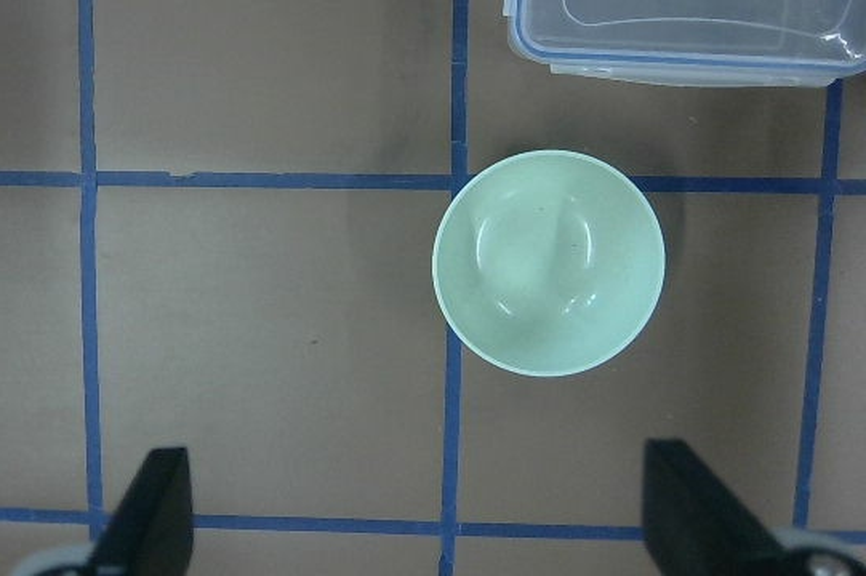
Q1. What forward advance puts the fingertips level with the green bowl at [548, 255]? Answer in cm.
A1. ~31.8 centimetres.

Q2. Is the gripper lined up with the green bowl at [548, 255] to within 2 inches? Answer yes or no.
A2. No.

